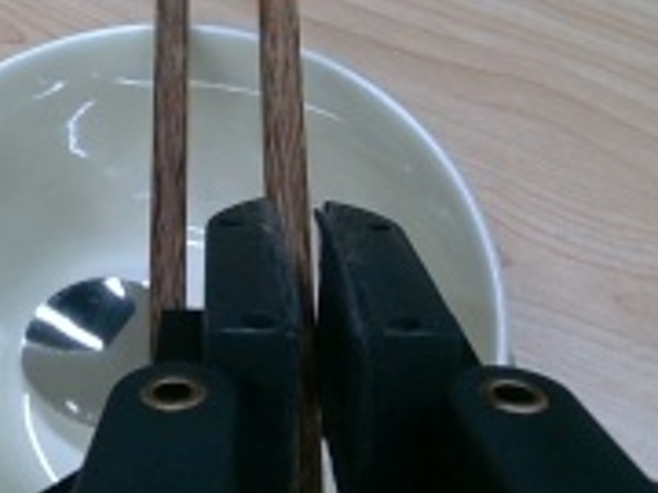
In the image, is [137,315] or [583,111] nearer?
[137,315]

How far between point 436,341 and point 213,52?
0.347ft

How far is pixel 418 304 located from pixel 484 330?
0.060m

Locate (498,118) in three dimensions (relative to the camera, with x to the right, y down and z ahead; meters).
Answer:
(0.051, -0.039, 0.248)

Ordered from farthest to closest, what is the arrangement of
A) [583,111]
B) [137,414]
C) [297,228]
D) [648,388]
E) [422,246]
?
[583,111] → [648,388] → [422,246] → [297,228] → [137,414]

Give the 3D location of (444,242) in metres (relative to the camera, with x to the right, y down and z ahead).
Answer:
(0.021, -0.001, 0.154)

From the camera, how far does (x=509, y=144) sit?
9.60 inches

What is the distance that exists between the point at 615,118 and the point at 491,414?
0.202 m

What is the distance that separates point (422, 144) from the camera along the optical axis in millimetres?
155

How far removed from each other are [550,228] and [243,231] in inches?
5.93

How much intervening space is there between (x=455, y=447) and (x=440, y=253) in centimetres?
8.5

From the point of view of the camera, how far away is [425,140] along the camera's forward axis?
154 mm

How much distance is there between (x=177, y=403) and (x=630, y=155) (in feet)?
0.679

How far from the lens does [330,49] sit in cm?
25.5

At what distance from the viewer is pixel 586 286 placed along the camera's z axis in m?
0.224

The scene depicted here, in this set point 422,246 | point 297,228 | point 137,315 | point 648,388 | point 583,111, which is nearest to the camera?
point 297,228

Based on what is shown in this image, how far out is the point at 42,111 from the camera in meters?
0.164

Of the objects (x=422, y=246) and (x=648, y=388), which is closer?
(x=422, y=246)

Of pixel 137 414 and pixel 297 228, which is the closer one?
pixel 137 414

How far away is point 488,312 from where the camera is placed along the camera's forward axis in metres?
0.141

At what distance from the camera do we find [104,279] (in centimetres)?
18.9

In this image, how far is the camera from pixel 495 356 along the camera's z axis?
0.438 ft

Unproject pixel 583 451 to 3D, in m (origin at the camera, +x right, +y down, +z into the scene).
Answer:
(0.020, 0.017, 0.068)
